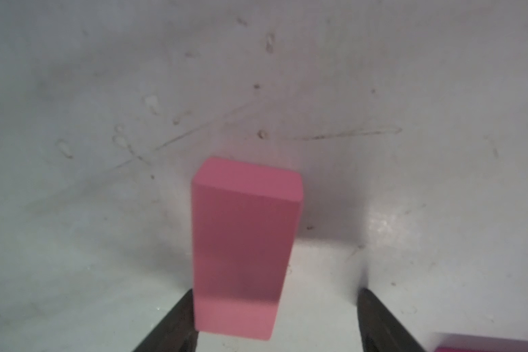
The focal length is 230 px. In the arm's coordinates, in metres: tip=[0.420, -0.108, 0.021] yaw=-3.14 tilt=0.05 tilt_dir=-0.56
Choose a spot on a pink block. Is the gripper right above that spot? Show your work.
Pink block: pixel (243, 247)
Where the gripper would land: (282, 299)
Error right in the picture: about -0.010 m
Error up in the picture: about 0.041 m
Picture right, in the arm's axes = (cos(yaw), sin(yaw)) = (cos(-3.14), sin(-3.14)) = (-1.000, -0.002)
Picture up, in the arm's axes = (-sin(yaw), cos(yaw)) = (0.002, -1.000)
Move = error right * picture right + error up * picture up = -0.010 * (-1.000, -0.002) + 0.041 * (0.002, -1.000) = (0.010, -0.041) m
Target = tip + move = (0.420, -0.108) + (0.010, -0.041) = (0.430, -0.149) m
Distance to move = sqrt(0.010^2 + (-0.041)^2) = 0.042 m
Lined up (within 0.02 m)? 0.042 >= 0.02, so no
